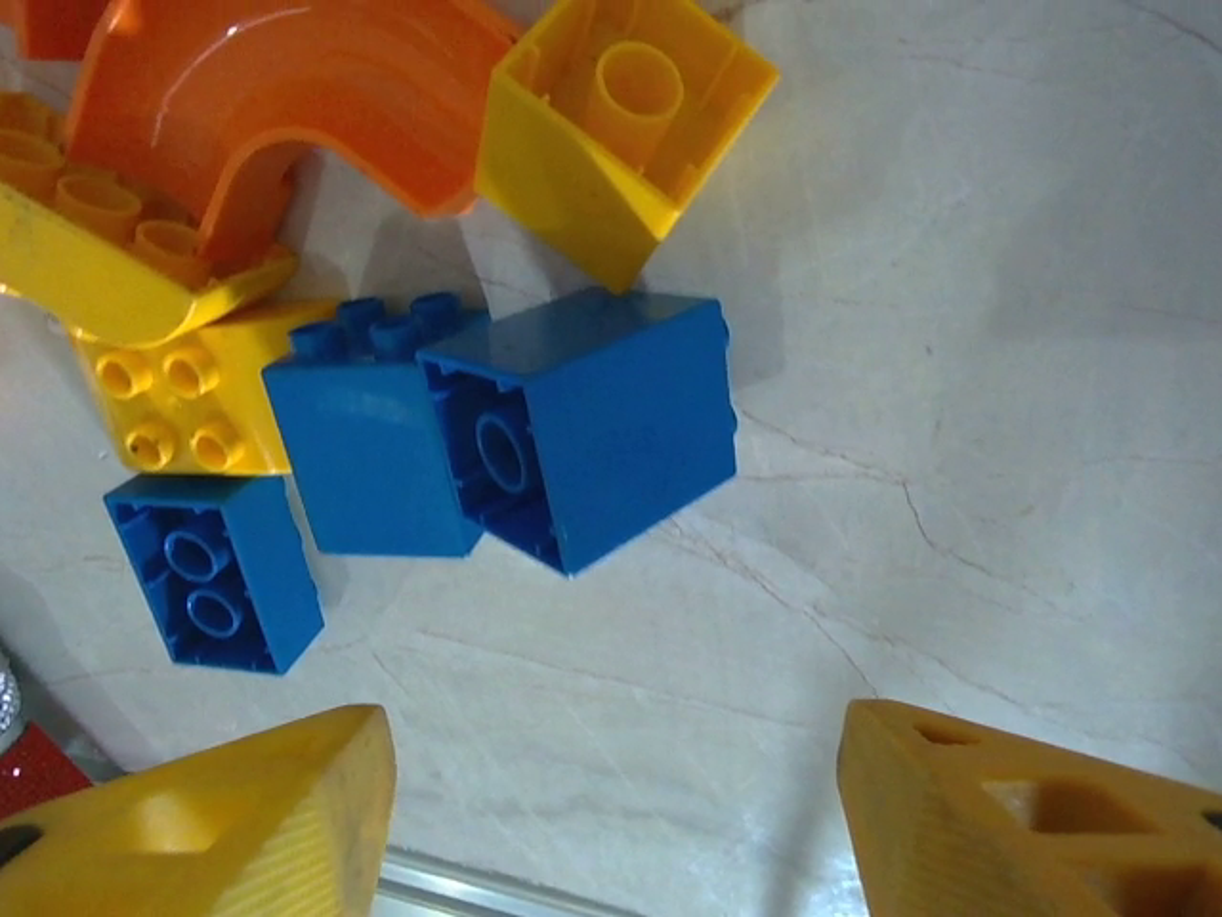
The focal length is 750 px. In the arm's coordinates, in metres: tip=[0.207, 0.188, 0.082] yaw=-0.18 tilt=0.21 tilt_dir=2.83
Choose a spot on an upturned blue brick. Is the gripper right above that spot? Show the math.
Upturned blue brick: at (592, 428)
Where the gripper would land: (681, 485)
Error right in the picture ~ -0.010 m
Error up in the picture ~ 0.027 m
Picture right, in the arm's axes = (cos(yaw), sin(yaw)) = (cos(-0.18), sin(-0.18)) = (0.984, -0.179)
Picture up, in the arm's axes = (-sin(yaw), cos(yaw)) = (0.179, 0.984)
Move = error right * picture right + error up * picture up = -0.010 * (0.984, -0.179) + 0.027 * (0.179, 0.984) = (-0.005, 0.028) m
Goal = tip + move = (0.207, 0.188) + (-0.005, 0.028) = (0.202, 0.216) m
Length of the move = sqrt((-0.005)**2 + 0.028**2) = 0.028 m
Lined up (within 0.02 m)? 0.028 >= 0.02, so no
